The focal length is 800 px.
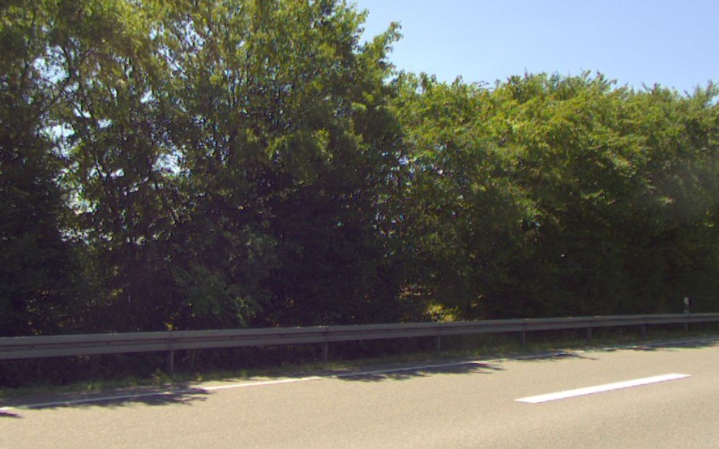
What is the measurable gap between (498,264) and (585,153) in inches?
198

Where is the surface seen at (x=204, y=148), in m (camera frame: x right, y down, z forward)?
(-3.53, -1.68, 18.20)

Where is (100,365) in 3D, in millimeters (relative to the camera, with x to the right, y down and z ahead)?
(-4909, 2578, 14629)

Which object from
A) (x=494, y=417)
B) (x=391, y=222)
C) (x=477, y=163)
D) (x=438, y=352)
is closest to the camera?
(x=494, y=417)

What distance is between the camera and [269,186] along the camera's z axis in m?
20.0

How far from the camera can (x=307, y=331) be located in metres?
15.7

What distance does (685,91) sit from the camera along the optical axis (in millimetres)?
40735

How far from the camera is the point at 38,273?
1221cm

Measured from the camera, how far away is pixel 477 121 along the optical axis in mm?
25296

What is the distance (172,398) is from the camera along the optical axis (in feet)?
33.8

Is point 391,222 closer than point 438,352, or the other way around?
point 438,352

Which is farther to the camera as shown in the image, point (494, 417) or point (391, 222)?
point (391, 222)

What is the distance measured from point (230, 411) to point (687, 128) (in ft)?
89.9

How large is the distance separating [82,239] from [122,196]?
134 cm

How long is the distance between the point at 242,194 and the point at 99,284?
3.88 metres

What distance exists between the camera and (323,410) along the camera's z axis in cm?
967

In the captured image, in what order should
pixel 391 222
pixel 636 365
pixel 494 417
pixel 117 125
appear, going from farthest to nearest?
pixel 391 222 → pixel 636 365 → pixel 117 125 → pixel 494 417

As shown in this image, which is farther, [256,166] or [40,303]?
[256,166]

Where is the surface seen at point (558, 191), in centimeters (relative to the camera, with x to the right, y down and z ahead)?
(590, -90, 2645)

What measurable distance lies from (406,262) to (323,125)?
4.51 m

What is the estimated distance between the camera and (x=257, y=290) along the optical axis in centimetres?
1671

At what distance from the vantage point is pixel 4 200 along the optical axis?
12872 mm

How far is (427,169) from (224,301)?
10.0 m
